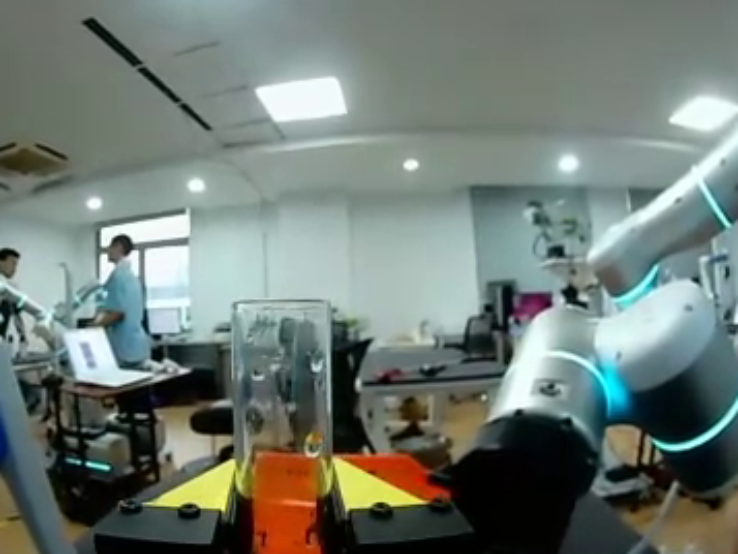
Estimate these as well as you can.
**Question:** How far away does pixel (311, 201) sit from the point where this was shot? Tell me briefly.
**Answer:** The distance between the lens and pixel (311, 201) is 534.1 centimeters.

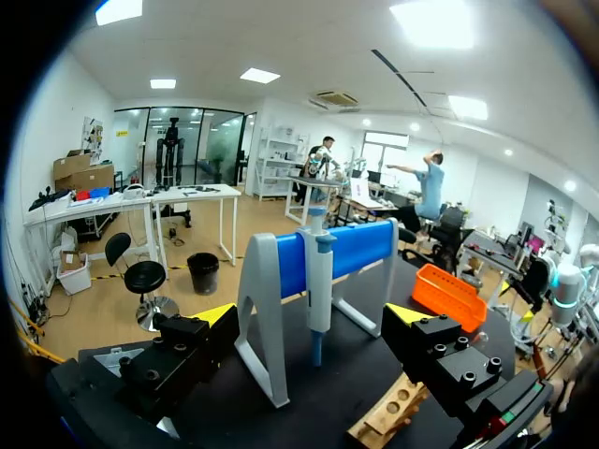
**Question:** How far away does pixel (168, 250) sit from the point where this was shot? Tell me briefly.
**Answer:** The distance between the lens and pixel (168, 250) is 188.1 centimeters.

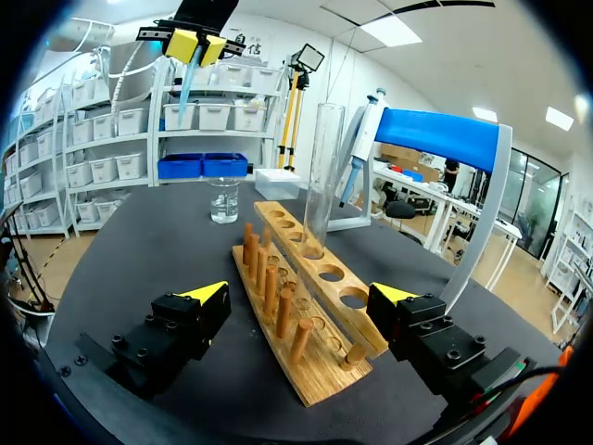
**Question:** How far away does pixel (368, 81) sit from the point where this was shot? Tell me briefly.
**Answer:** The distance between the lens and pixel (368, 81) is 250.4 centimeters.

